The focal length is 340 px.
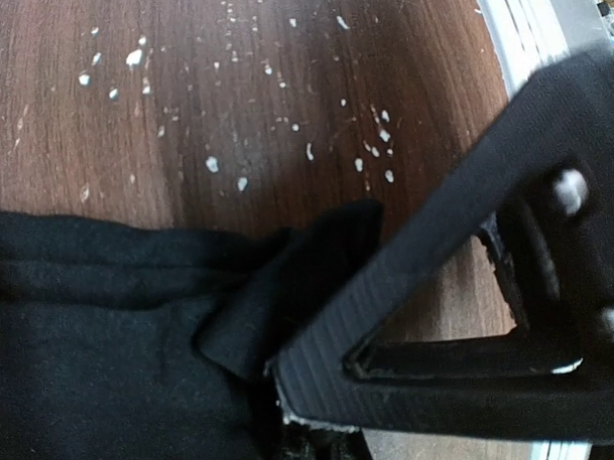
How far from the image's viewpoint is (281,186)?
0.323 ft

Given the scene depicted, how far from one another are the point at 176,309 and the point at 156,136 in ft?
0.152

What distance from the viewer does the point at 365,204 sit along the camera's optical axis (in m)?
0.105

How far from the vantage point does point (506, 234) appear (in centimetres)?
7.5

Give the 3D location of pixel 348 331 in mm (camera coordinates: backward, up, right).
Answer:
(-62, -19, 8)

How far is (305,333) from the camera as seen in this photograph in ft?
0.218

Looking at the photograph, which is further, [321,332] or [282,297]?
[282,297]

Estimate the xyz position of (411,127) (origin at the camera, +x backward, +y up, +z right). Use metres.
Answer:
(-0.124, 0.040, 0.040)

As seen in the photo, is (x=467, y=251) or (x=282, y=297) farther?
(x=467, y=251)

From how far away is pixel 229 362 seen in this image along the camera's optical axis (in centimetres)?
8.3

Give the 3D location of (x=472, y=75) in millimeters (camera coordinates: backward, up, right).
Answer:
(-147, 80, 83)

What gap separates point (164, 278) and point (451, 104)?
0.440ft

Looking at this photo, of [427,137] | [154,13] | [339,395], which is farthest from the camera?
[427,137]

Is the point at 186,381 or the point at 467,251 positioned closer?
the point at 186,381

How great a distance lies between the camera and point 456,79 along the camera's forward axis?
140 mm

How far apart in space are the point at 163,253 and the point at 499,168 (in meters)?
0.079

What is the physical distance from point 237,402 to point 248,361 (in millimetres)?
15

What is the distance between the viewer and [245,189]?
0.307 feet

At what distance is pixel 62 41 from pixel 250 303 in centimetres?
9.4

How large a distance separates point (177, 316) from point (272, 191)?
44 mm

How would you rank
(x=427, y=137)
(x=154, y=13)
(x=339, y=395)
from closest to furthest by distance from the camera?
(x=339, y=395)
(x=154, y=13)
(x=427, y=137)

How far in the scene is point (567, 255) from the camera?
0.047 metres

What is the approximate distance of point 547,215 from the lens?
50 mm
